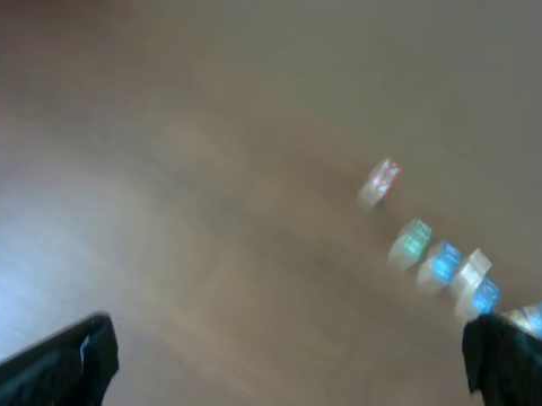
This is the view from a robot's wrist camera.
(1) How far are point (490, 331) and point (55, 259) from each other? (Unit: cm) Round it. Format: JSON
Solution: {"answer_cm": 34}
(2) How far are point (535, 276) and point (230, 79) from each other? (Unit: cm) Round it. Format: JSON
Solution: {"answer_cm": 59}
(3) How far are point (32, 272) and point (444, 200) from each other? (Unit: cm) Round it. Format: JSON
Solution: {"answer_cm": 53}
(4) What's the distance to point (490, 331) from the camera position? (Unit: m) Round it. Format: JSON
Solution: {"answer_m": 0.08}
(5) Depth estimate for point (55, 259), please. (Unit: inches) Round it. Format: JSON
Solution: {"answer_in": 13}
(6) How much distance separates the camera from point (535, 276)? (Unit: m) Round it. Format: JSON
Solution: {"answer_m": 0.57}
